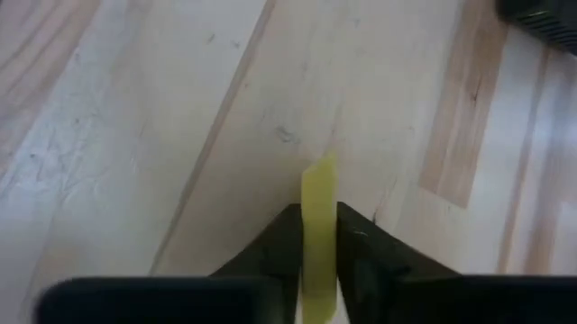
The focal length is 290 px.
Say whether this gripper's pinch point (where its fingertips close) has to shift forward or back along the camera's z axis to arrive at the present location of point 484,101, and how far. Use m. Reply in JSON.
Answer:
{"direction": "forward", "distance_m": 0.027}

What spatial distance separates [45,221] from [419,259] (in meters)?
0.088

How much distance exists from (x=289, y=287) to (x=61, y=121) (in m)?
0.067

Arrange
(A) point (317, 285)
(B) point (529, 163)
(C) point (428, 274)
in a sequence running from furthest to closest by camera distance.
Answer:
1. (B) point (529, 163)
2. (A) point (317, 285)
3. (C) point (428, 274)

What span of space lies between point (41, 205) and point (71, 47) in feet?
0.128

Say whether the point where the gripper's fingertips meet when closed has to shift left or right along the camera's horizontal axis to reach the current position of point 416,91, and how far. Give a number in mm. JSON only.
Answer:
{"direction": "right", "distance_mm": 42}

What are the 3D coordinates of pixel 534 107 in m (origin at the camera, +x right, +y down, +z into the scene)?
(0.127, -0.030, 0.151)

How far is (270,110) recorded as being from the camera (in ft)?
0.308

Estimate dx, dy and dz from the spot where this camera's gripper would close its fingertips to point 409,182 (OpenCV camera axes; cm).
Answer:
(3.8, -1.2, 0.8)

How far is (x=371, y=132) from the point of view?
0.110 m

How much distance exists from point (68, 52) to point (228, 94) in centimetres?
4.0

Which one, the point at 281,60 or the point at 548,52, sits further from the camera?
the point at 548,52

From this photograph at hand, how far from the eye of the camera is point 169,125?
0.081 m

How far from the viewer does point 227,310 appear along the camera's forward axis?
3.5cm

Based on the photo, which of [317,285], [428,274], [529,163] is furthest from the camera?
[529,163]

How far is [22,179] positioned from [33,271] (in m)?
0.022

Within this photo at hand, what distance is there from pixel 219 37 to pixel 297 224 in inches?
2.33

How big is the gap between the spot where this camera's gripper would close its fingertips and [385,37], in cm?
7.4

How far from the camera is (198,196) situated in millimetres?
85

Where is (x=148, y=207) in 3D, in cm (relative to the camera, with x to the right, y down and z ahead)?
(-3.9, 1.2, 8.0)

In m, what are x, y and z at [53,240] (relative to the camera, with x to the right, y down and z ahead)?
(-0.058, 0.019, 0.070)

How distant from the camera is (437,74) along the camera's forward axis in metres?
0.124

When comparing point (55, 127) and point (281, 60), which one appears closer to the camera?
point (55, 127)

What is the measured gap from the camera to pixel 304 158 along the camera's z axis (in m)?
0.099

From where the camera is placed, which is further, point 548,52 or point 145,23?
point 548,52

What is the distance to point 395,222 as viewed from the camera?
114 millimetres

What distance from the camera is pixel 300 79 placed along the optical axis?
0.322ft
